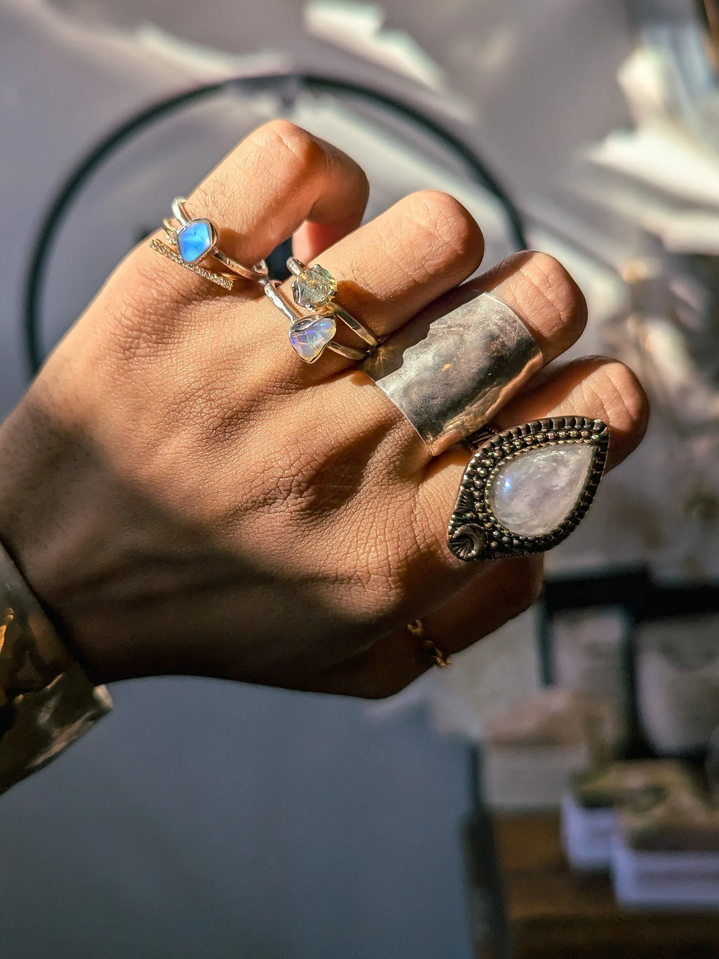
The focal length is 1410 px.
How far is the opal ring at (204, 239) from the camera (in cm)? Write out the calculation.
Opposite edges: (162, 222), (268, 281)
True size: about 2.2 cm
Size in the image = sqrt((268 - 162)^2 + (281 - 222)^2) = 121 px
Depth = focal length * true size / size in the image = 1410 * 2.2 / 121 = 25.6 cm
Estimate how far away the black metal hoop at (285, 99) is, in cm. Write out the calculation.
Opposite edges: (22, 333), (518, 206)
True size: about 18.7 cm
Size in the image = sqrt((518 - 22)^2 + (333 - 206)^2) = 512 px
Depth = focal length * true size / size in the image = 1410 * 18.7 / 512 = 51.5 cm
